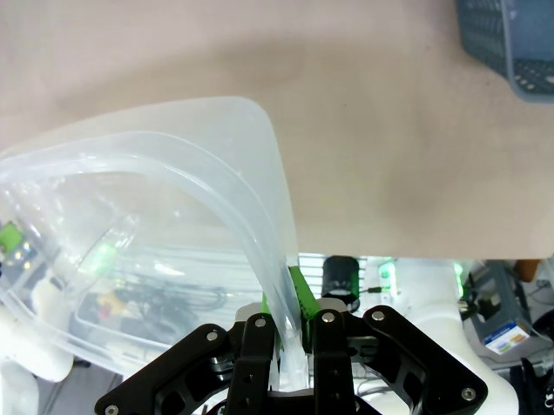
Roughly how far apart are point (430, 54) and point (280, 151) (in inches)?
8.00

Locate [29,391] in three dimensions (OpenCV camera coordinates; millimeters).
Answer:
(-704, 518, 583)

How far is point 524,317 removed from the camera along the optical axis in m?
1.188

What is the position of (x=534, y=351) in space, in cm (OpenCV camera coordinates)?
(212.9, 117.8, 178.9)

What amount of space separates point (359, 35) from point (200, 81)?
0.587 feet

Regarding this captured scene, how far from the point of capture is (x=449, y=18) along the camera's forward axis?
24.5cm

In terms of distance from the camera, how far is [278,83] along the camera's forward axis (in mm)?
322

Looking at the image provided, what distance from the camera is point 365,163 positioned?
1.179ft

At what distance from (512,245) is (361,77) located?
0.341 metres

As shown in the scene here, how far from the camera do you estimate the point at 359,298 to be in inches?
23.78

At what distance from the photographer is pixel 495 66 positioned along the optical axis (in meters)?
0.216

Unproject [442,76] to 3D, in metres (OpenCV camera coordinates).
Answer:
(0.173, -0.139, 0.283)

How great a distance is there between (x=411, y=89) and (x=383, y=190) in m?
0.130

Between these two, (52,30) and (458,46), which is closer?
(458,46)

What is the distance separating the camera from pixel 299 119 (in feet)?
1.125

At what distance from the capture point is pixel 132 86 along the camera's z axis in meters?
0.346

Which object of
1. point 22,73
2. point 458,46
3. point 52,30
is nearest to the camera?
point 458,46

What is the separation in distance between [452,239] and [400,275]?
195 mm

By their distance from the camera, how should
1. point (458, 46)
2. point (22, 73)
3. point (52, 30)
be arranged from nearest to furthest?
point (458, 46) → point (52, 30) → point (22, 73)

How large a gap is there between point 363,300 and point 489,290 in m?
1.268

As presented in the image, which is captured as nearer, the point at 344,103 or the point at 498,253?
the point at 344,103

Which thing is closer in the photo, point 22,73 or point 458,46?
point 458,46

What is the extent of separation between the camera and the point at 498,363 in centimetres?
191.5
